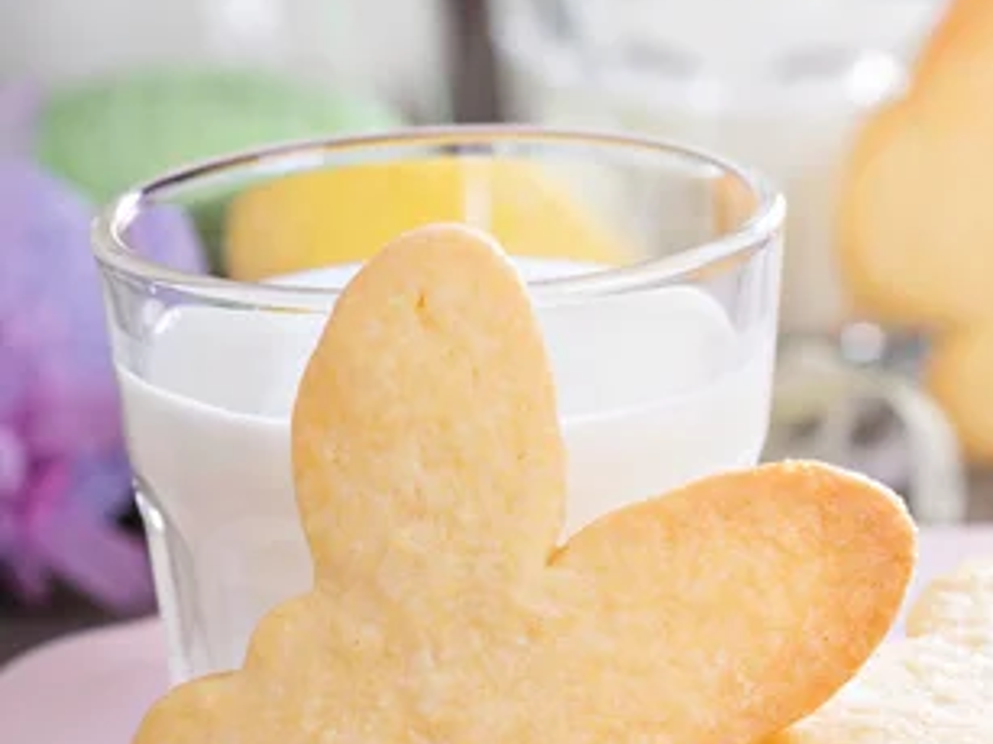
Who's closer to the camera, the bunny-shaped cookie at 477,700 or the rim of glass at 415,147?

The bunny-shaped cookie

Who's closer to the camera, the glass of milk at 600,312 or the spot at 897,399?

The glass of milk at 600,312

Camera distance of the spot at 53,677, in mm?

594 mm

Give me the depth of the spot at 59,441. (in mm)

703 mm

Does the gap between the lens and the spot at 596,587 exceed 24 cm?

Yes

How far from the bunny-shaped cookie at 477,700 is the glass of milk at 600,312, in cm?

4.9 cm

